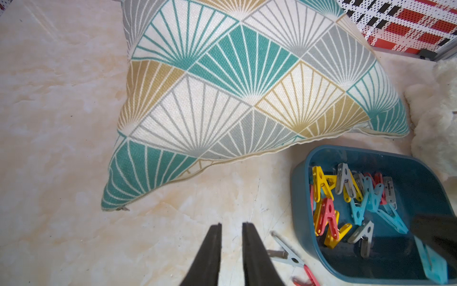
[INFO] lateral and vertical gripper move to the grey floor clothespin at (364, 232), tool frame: right by 22.3cm, down by 15.9cm
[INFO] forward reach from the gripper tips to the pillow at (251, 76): 11.2cm
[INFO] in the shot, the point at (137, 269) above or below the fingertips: below
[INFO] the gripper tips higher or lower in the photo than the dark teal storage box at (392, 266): higher
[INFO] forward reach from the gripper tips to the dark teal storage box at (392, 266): 7.7cm
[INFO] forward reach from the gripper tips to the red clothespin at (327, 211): 11.8cm
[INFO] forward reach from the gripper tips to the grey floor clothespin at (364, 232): 11.0cm
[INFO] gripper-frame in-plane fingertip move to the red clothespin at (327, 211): right by 15.5cm, down by 12.0cm
